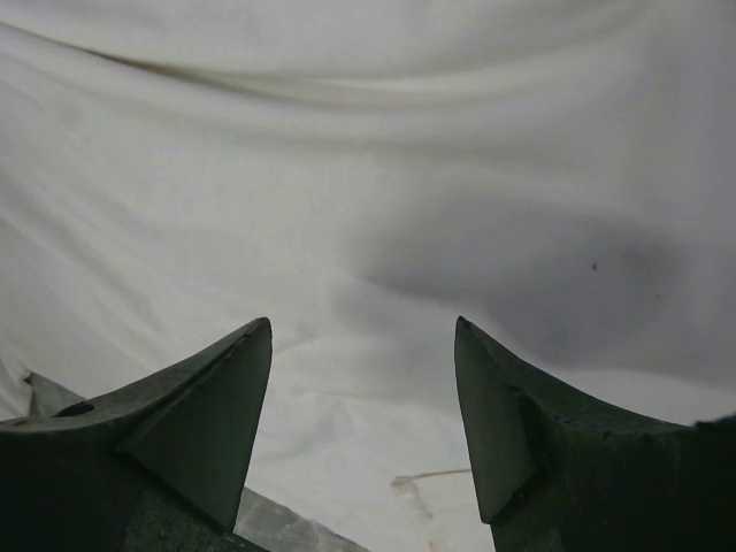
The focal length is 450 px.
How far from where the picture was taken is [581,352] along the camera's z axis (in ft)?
0.519

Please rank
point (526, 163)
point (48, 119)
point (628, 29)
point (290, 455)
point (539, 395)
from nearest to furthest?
1. point (539, 395)
2. point (628, 29)
3. point (526, 163)
4. point (48, 119)
5. point (290, 455)

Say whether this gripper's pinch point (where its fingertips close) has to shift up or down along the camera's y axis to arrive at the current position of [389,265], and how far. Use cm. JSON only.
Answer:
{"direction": "up", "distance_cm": 2.2}

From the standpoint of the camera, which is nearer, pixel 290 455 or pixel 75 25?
pixel 75 25

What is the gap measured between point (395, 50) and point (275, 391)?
16.7 centimetres

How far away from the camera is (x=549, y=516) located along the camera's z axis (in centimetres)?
6.8

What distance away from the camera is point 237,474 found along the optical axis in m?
0.115

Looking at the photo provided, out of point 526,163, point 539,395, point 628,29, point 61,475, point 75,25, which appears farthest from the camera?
point 75,25

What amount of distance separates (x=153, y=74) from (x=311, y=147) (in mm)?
67

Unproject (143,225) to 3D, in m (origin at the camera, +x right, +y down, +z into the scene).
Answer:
(-0.106, -0.022, 0.203)

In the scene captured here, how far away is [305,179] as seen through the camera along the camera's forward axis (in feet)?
0.539

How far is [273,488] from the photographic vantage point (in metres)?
0.269

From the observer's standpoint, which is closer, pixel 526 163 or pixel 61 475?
pixel 61 475

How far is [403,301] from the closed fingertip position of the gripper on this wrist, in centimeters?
3.1

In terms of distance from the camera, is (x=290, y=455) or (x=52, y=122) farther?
(x=290, y=455)

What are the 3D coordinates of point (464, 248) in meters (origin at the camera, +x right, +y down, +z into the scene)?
(0.030, -0.009, 0.156)

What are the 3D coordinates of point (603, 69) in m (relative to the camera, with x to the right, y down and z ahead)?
(0.060, -0.054, 0.119)

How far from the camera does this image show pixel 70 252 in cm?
23.2

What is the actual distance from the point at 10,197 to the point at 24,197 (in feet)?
0.034

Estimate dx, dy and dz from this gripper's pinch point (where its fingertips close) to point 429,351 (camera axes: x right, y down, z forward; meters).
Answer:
(0.026, 0.013, 0.032)

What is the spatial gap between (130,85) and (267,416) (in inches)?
6.57

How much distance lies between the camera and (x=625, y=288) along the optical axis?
0.143 meters

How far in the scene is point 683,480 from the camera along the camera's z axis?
4.2 centimetres

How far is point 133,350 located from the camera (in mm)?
256

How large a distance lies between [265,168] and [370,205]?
4.3 cm

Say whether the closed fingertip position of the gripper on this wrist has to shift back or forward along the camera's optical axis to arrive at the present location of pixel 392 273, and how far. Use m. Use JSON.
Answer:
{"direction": "forward", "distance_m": 0.021}

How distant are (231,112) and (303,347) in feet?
0.339
